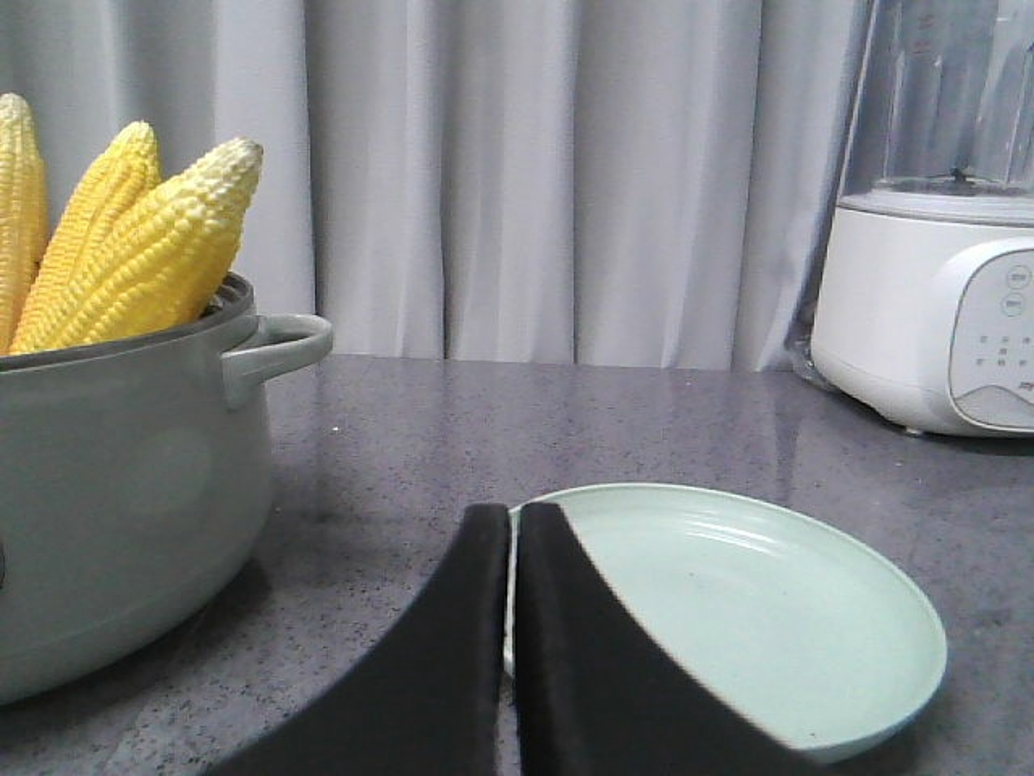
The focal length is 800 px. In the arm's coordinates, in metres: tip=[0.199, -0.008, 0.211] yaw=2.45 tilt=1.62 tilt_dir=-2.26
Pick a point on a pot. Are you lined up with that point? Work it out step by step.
Pot: pixel (138, 459)
Spot straight below the gripper: below the image
Gap right in the image ~ -0.130 m
Gap up in the image ~ 0.159 m
Image right, in the arm's axes = (cos(yaw), sin(yaw)) = (cos(2.45), sin(2.45)) = (-0.770, 0.638)
Image up, in the arm's axes = (-sin(yaw), cos(yaw)) = (-0.638, -0.770)
Move = gap right * image right + gap up * image up = -0.130 * (-0.770, 0.638) + 0.159 * (-0.638, -0.770) = (-0.001, -0.205) m
New position = tip + move = (0.199, -0.008) + (-0.001, -0.205) = (0.198, -0.213) m
Distance to move = sqrt((-0.001)**2 + (-0.205)**2) = 0.205 m
Lined up (within 0.02 m)? 0.205 >= 0.02, so no
